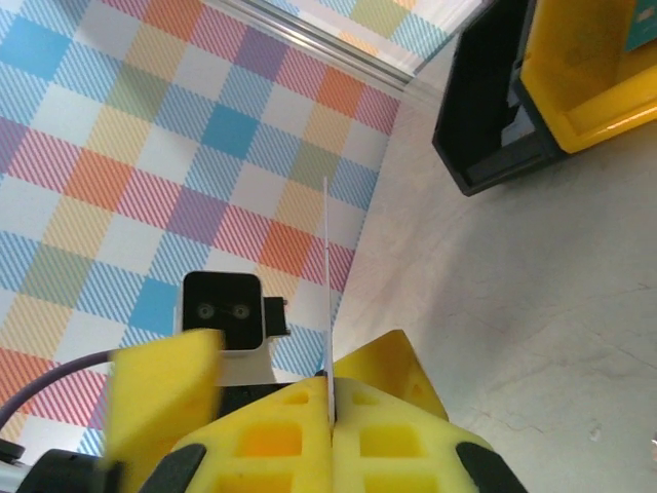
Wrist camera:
Which has the larger depth value, the spot at column 537, row 64 or the spot at column 288, row 107? spot at column 288, row 107
Determine whether the spot at column 482, row 128 or the spot at column 351, row 445 is closer to the camera. spot at column 351, row 445
Depth estimate for the spot at column 440, row 43, please. Give it in inches. Just the number. 28.9
Camera-to-spot at column 550, row 193 range in inches? Just the number. 13.3
Say whether the spot at column 85, row 92 is located less than 40 inches from the camera that shot this. Yes
